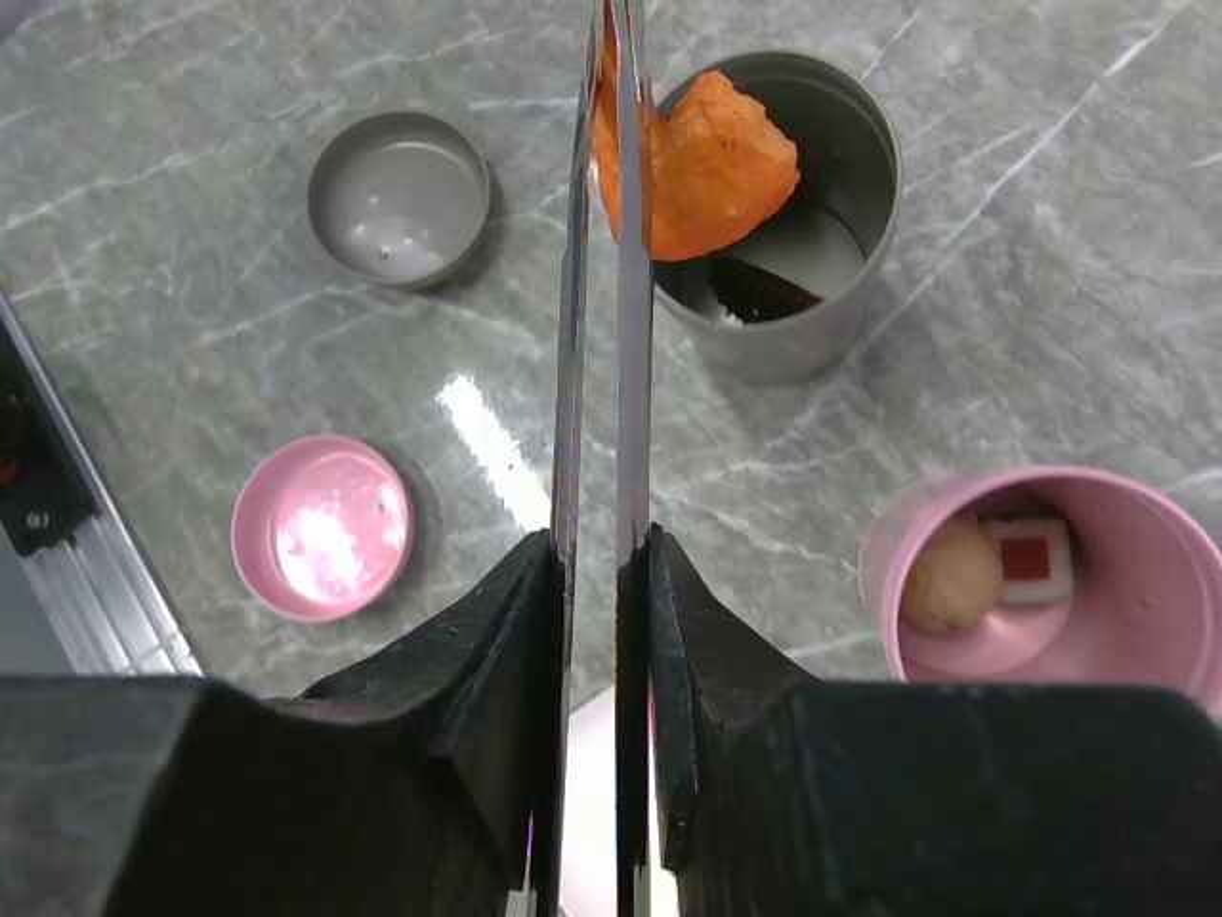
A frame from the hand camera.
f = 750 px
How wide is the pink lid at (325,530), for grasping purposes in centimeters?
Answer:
11.1 cm
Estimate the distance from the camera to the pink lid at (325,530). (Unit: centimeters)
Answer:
47.3 cm
